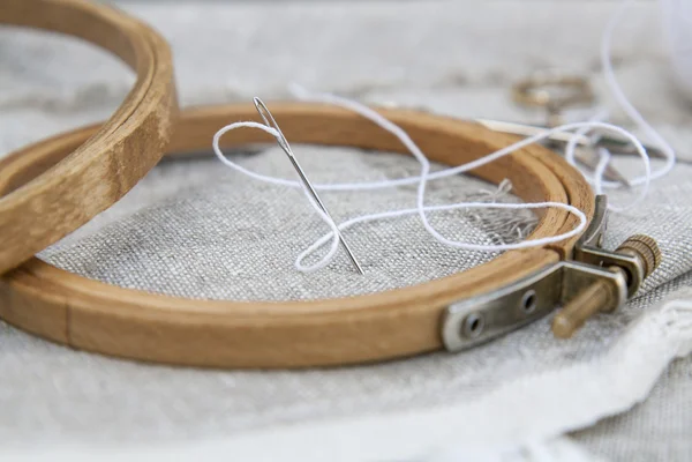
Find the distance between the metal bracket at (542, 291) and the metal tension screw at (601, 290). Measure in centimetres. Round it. 1 centimetre
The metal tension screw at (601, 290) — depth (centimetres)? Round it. 25 centimetres
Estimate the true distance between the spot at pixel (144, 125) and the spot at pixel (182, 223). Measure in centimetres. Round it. 3 centimetres
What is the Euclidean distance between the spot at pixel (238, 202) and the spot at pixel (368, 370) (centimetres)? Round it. 7 centimetres
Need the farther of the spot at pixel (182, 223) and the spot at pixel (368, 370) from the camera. the spot at pixel (182, 223)
